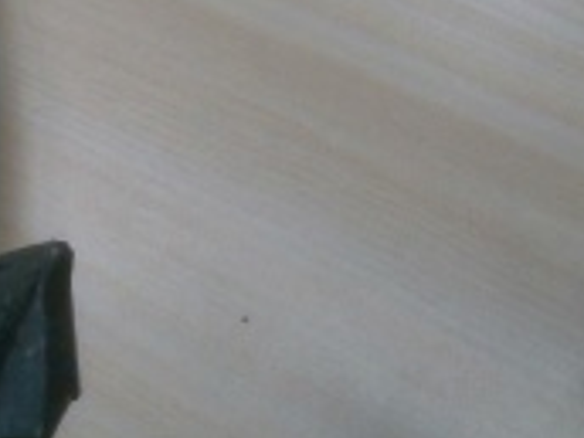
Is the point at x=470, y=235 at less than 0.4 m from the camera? Yes.
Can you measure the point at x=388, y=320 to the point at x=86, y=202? Approx. 0.074 m.
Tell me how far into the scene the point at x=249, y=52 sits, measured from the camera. Approx. 0.190 m.
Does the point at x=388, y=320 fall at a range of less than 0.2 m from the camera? Yes.
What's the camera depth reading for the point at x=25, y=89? Approx. 0.184 m.
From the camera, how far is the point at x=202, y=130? Approx. 0.179 m.
